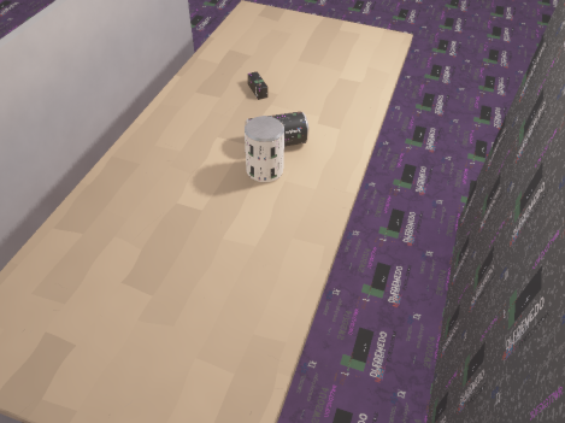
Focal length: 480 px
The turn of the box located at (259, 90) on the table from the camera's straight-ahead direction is 25°.
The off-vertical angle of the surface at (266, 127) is 90°.
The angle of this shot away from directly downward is 42°.
